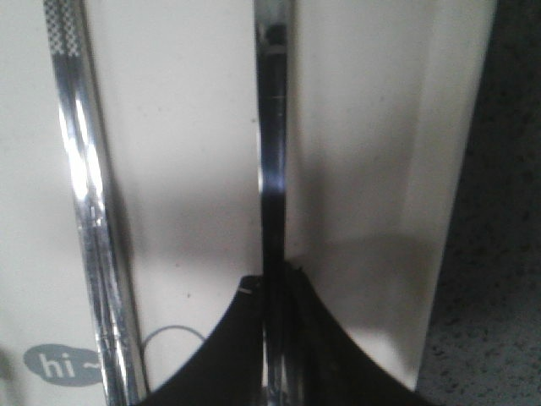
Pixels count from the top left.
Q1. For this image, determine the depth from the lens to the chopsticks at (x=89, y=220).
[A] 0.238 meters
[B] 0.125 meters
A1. B

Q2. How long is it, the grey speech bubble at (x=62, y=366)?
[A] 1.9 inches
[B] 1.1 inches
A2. B

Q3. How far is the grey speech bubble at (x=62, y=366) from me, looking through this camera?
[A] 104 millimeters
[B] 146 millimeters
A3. B

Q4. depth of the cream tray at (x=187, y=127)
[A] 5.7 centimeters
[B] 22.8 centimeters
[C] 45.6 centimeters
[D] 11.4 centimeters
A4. D

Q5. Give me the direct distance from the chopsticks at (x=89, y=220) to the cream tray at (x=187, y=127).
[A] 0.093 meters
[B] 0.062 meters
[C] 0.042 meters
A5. C

